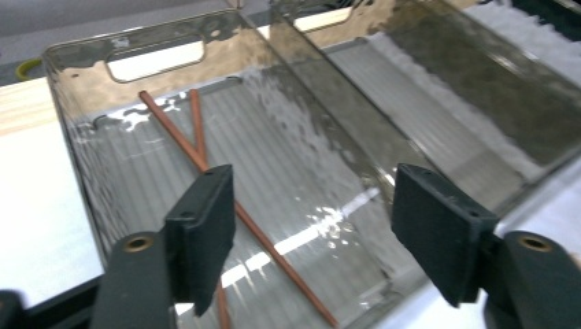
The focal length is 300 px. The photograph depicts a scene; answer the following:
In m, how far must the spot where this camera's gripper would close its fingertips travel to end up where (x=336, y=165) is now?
0.11

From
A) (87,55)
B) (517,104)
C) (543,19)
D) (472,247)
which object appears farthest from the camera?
(543,19)

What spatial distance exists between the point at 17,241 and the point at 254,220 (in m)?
0.16

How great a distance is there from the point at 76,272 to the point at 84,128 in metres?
0.10

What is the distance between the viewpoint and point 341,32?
36.9cm

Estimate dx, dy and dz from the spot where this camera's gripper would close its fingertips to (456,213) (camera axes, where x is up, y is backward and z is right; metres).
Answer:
(-0.004, 0.042, 0.031)

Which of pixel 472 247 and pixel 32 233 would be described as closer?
pixel 472 247

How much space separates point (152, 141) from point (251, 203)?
0.350 ft

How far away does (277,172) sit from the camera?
26.1 cm

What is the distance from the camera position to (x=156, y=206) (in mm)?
230

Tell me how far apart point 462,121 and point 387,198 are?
198 millimetres

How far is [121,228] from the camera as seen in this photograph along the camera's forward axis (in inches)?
7.58

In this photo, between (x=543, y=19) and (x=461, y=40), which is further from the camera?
(x=543, y=19)

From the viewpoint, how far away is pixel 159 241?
0.210ft

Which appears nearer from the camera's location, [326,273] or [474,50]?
[326,273]

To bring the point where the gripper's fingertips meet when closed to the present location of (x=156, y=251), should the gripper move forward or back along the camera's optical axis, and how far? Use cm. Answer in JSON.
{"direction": "back", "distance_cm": 5.2}

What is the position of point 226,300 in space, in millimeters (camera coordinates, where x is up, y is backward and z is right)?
(-91, -198, -42)

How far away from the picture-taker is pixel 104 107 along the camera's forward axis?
0.27 m

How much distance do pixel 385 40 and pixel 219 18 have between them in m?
0.21

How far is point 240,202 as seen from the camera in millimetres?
240

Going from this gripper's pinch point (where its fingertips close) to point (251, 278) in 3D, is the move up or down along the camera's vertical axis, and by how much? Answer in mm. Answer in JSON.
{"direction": "down", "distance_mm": 72}

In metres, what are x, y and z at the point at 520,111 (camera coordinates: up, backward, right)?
(0.049, -0.270, 0.210)

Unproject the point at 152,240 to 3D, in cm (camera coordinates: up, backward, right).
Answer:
(-1.7, -6.5, -3.0)

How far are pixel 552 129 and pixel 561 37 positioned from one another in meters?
0.21

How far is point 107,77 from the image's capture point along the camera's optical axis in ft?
0.84

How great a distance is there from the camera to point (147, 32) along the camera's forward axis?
9.75 inches

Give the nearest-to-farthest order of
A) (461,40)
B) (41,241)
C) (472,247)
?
(472,247)
(41,241)
(461,40)
